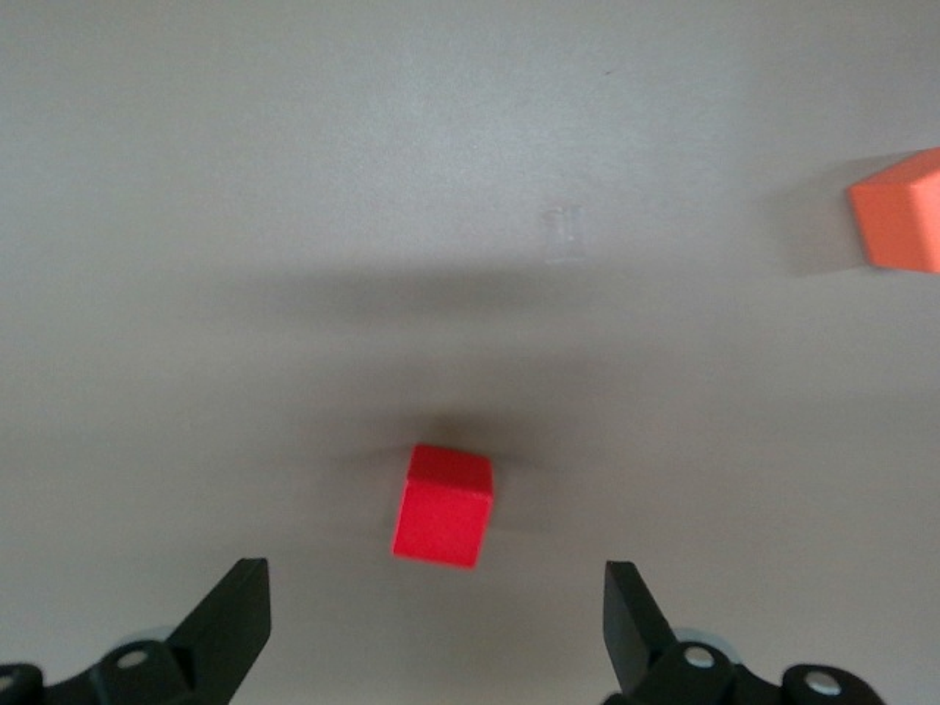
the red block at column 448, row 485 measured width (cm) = 4.8
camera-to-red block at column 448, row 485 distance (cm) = 31.2
